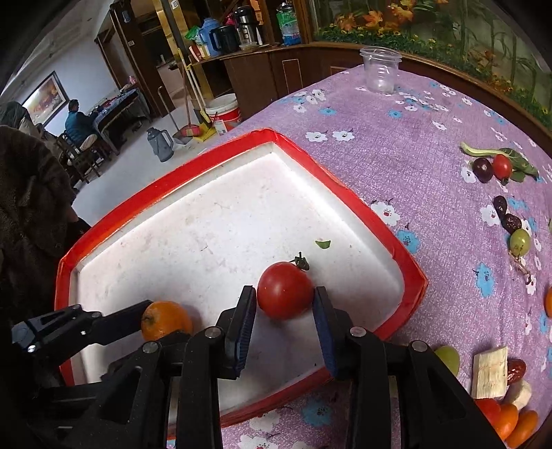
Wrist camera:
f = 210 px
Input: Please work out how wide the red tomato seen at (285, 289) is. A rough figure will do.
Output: About 3 centimetres, judging by the image.
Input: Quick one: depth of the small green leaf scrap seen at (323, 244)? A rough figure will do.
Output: Roughly 15 centimetres from the viewpoint.
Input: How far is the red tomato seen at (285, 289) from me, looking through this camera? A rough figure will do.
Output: It's 11 centimetres away.
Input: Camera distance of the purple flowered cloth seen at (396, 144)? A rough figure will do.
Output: 20 centimetres from the camera.
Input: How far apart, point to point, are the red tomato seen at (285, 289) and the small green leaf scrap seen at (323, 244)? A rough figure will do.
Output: approx 6 centimetres
